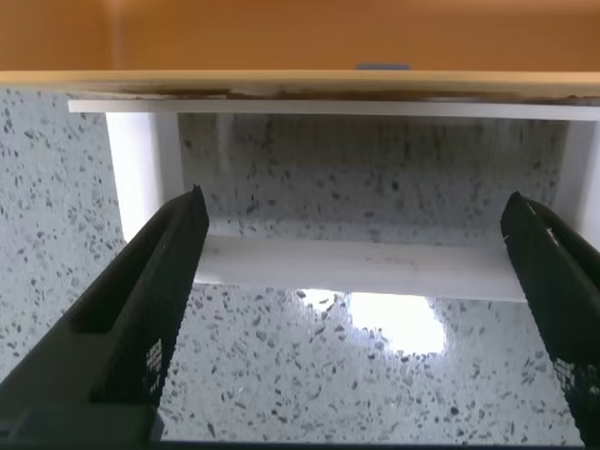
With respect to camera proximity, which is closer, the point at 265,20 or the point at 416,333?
the point at 265,20

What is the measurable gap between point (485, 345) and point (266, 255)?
0.097 metres

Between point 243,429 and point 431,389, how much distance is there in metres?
0.087

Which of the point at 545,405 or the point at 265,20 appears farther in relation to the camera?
the point at 545,405

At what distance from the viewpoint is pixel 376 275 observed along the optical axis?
4.98 inches

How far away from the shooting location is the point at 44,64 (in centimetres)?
11.6

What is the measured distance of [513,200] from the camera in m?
0.116

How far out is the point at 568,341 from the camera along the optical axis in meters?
0.085

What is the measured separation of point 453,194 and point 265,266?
73 millimetres

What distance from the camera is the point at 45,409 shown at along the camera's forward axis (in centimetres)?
6.2

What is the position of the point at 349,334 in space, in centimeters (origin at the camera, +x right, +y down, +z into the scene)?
(2.1, 4.5, 16.7)

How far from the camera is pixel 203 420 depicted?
0.189m

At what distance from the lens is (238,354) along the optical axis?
0.582ft

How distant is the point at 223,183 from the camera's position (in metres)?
0.161

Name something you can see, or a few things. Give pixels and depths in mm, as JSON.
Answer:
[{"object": "handle", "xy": [363, 265], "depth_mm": 128}]

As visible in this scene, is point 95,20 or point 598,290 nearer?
point 598,290

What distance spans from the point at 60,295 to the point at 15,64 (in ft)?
0.362

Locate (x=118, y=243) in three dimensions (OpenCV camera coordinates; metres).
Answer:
(-0.076, 0.008, 0.175)
